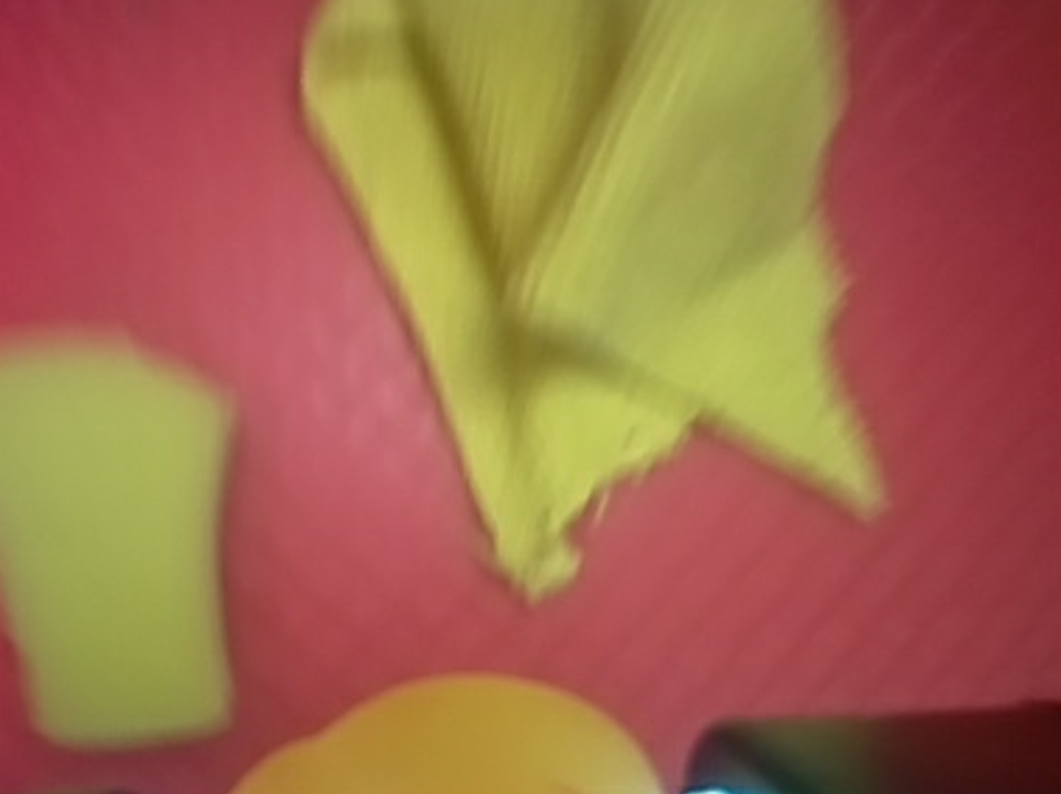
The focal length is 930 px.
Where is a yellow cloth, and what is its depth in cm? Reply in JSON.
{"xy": [576, 65], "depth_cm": 13.1}
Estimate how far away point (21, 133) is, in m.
0.15
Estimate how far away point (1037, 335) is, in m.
0.17
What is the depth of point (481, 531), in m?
0.16
